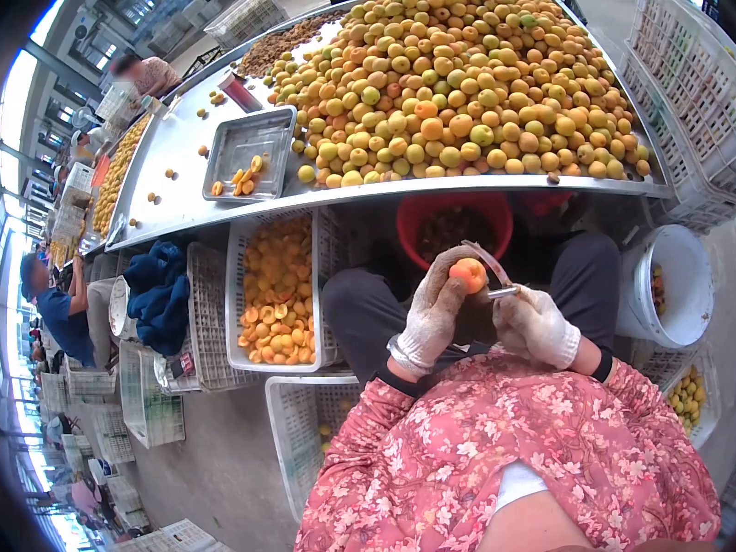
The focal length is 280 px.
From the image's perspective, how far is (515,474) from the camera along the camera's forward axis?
171 mm

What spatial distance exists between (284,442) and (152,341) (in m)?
0.567

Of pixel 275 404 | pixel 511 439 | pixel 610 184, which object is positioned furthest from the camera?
pixel 275 404

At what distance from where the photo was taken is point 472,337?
0.445 metres

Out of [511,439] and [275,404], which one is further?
[275,404]

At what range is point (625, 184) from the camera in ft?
1.209

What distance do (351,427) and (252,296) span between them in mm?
660

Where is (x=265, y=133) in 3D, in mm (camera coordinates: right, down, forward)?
(-294, -395, 683)

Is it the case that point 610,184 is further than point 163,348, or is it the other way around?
point 163,348

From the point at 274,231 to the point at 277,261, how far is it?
139 mm

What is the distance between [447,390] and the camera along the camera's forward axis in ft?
1.051

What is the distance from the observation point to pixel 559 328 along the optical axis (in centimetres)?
25.0

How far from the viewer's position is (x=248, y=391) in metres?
1.072

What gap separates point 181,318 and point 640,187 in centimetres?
127.4

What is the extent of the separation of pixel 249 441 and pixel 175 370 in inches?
22.36

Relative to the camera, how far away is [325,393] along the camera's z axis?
945 mm

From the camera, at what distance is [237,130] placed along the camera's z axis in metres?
0.722

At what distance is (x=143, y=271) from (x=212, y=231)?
368 millimetres

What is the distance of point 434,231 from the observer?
842mm

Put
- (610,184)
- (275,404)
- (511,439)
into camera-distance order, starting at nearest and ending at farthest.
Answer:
1. (511,439)
2. (610,184)
3. (275,404)

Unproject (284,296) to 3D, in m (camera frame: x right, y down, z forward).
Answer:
(-0.242, 0.060, 0.794)

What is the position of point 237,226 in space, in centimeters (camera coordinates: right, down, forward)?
(-45.7, -17.1, 89.7)
